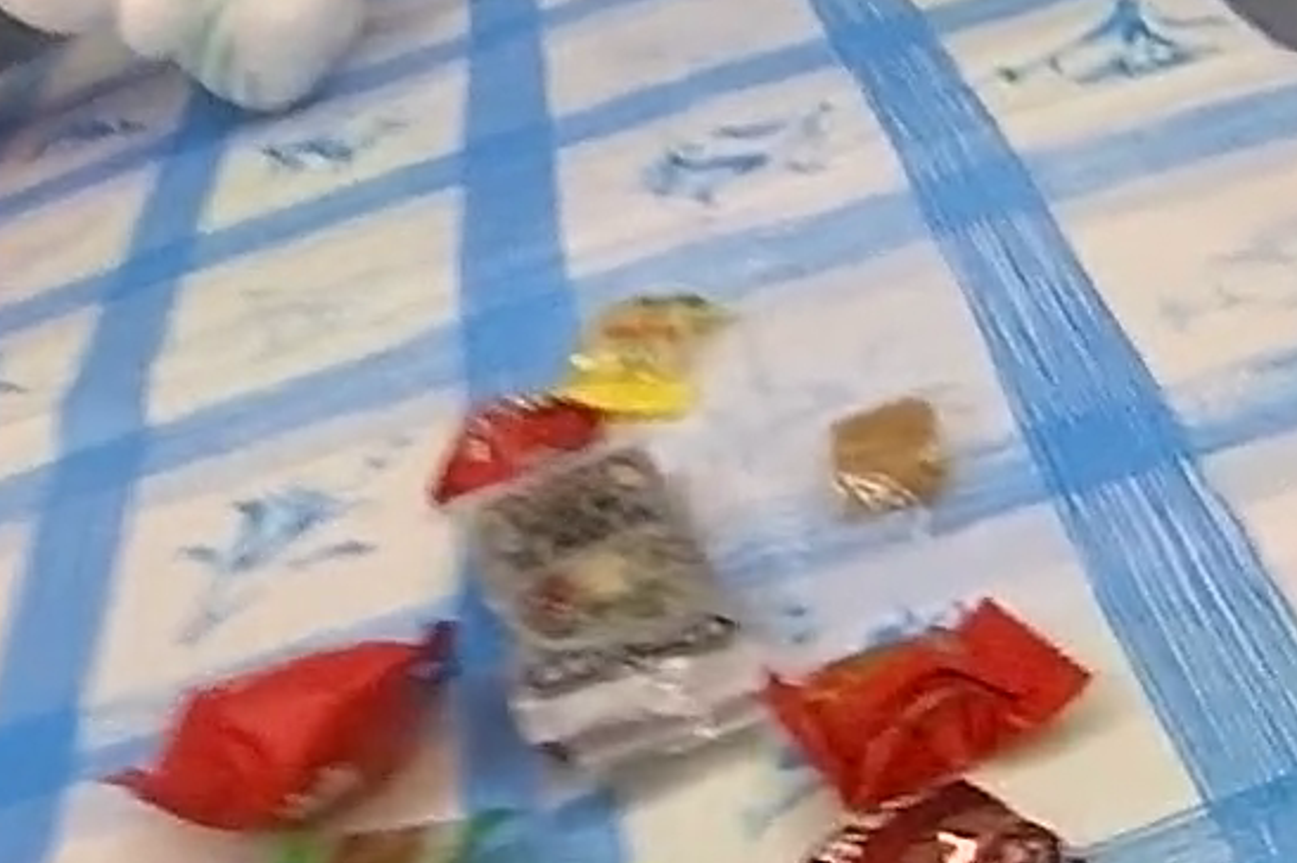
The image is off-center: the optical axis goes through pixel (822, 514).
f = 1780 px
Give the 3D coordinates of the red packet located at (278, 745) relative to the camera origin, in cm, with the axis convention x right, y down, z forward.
(-9.7, 3.7, 29.1)
